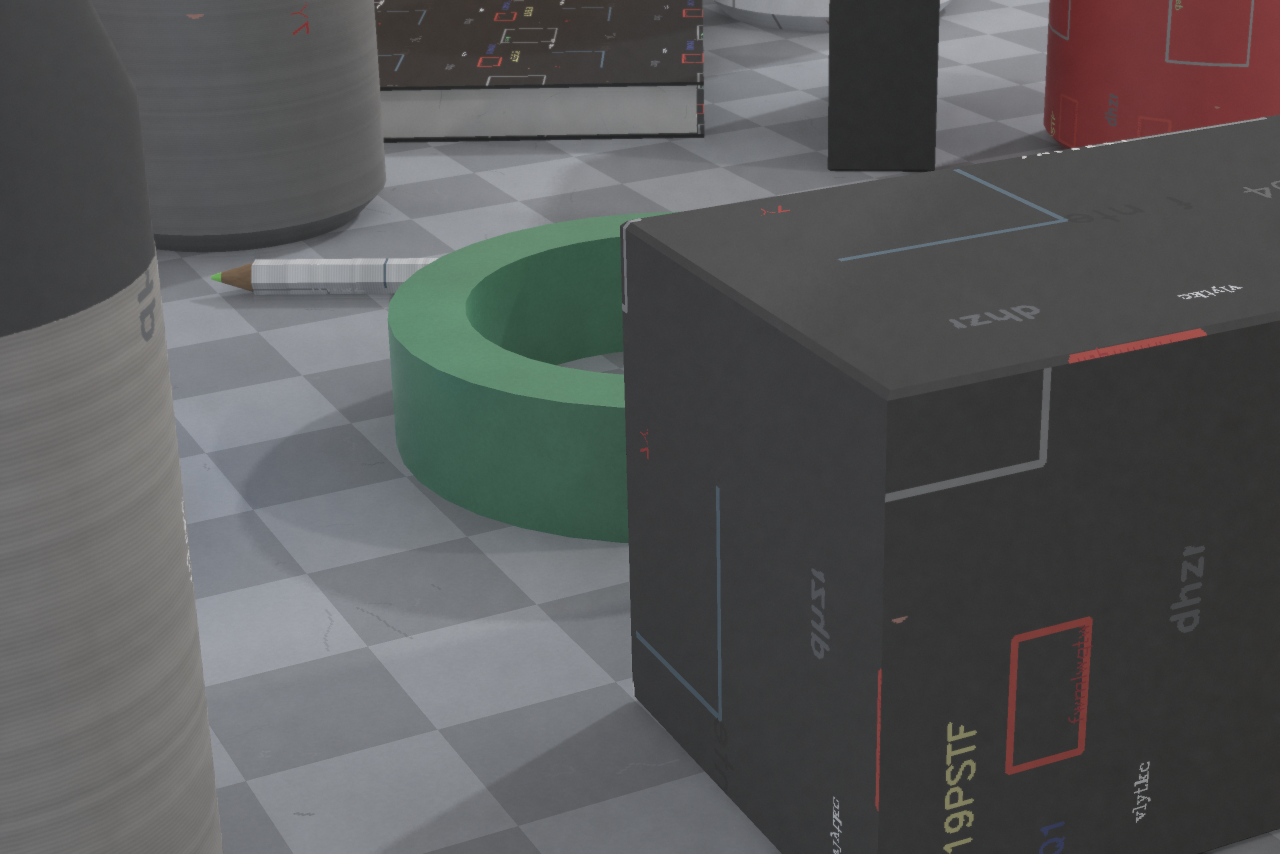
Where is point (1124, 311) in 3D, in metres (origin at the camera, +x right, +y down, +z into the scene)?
(0.055, -0.013, 0.258)

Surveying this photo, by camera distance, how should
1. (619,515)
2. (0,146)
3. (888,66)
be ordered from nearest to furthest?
(0,146)
(619,515)
(888,66)

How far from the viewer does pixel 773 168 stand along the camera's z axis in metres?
0.565

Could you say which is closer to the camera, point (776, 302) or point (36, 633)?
point (36, 633)

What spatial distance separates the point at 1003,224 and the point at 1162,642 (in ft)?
0.190

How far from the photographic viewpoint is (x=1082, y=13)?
1.773ft

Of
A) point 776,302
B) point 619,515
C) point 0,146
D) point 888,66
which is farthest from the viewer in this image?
point 888,66

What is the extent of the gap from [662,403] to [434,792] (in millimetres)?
60

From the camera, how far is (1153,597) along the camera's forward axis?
0.263m

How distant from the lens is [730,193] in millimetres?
547

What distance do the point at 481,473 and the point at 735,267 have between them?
11.2cm

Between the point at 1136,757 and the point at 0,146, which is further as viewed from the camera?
the point at 1136,757

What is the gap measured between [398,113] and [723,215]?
1.026 feet

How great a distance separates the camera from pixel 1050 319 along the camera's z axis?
0.841 ft

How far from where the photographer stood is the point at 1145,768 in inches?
10.74

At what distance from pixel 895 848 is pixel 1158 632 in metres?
0.040

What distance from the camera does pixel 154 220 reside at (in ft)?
1.662

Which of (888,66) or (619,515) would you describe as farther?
(888,66)

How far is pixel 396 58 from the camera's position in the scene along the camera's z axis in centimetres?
61.8

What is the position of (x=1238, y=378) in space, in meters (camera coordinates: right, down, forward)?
(0.068, -0.006, 0.257)

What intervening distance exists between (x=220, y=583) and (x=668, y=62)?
0.939ft

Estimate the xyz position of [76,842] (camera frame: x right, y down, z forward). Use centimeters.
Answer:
(-5.5, 4.0, 22.0)

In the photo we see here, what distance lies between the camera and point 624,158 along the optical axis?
1.892 feet
